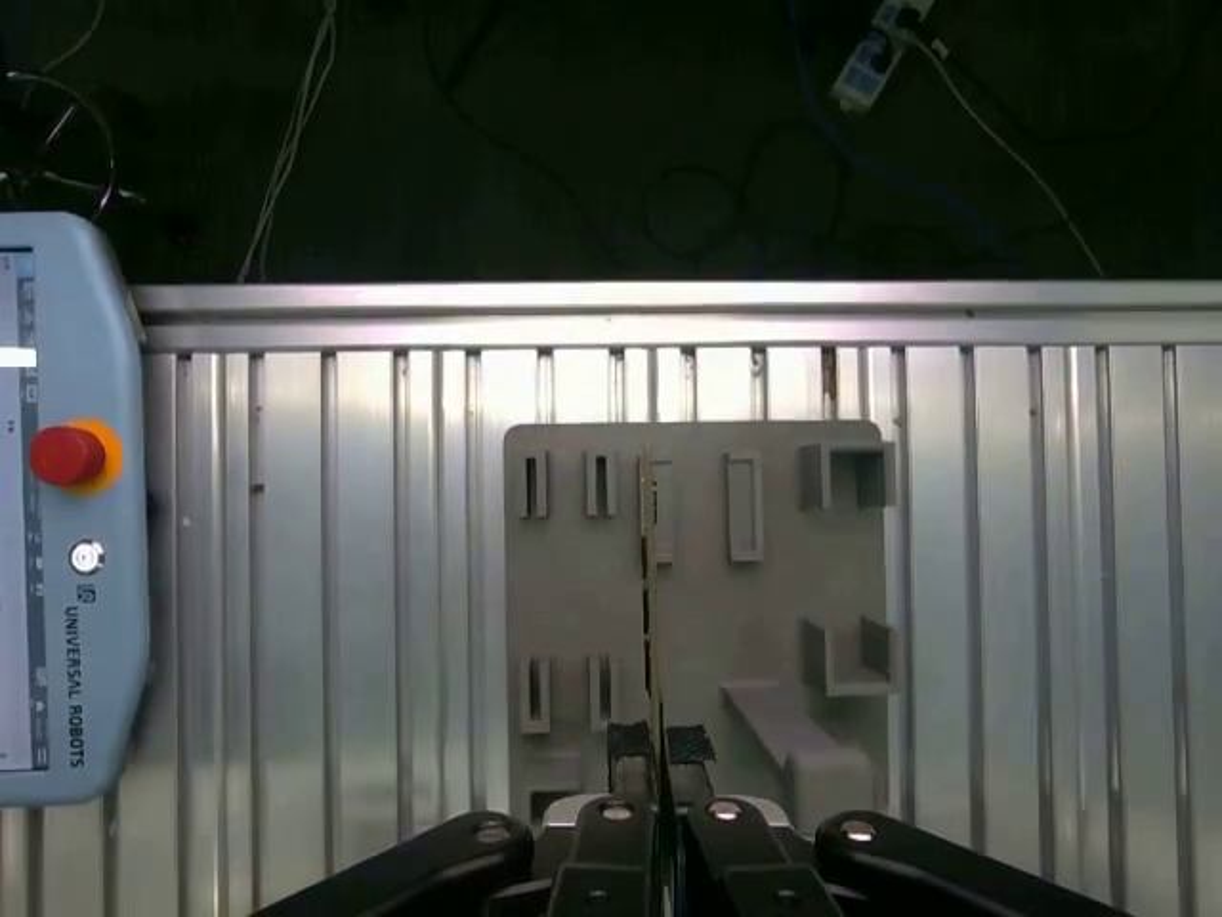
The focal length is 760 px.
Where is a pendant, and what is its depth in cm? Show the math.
Location: (67, 518)
Endpoints: (75, 216), (75, 803)
Apparent span = 803 - 216 = 587 px
Physical span: about 29.4 cm
Depth = focal length * physical span / apparent span = 760 * 29.4 / 587 = 38.1 cm
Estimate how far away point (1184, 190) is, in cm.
130.9
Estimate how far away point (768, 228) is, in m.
1.273
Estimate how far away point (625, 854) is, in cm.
10.1
